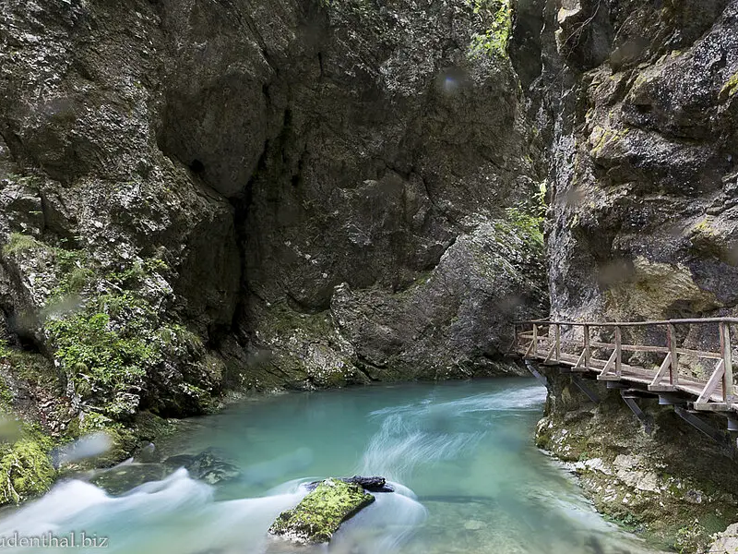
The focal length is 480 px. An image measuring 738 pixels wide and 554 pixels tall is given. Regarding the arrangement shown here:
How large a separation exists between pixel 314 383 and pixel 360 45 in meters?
12.6

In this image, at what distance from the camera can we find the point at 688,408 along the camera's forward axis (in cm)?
529

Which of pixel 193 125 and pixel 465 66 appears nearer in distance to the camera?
pixel 193 125

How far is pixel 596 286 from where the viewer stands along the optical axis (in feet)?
29.3

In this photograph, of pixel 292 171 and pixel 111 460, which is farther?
pixel 292 171

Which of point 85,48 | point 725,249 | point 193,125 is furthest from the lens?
point 193,125

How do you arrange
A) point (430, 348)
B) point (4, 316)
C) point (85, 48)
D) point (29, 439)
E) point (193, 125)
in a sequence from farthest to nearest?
point (430, 348) > point (193, 125) > point (85, 48) > point (4, 316) > point (29, 439)

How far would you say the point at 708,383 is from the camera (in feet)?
14.8

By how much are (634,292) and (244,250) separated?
14644 mm

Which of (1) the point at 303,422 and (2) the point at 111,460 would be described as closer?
(2) the point at 111,460

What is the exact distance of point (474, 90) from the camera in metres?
19.2

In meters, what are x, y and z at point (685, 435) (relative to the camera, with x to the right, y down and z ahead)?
(4.12, 2.06, 6.22)

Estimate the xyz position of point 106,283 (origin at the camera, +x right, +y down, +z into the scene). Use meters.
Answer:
(-6.26, 0.16, 11.29)

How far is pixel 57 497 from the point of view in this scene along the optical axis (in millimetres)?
6858

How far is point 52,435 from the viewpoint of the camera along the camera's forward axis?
8.27 meters

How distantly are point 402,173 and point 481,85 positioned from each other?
4.62 meters

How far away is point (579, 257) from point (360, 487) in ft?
19.9

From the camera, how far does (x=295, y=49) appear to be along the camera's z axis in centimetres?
1677

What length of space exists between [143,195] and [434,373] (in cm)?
1186

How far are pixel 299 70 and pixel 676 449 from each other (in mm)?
16082

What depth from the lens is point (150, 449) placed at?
9201mm

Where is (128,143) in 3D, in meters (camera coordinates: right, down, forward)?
(-6.55, -3.63, 12.89)

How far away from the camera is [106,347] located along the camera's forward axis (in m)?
10.0
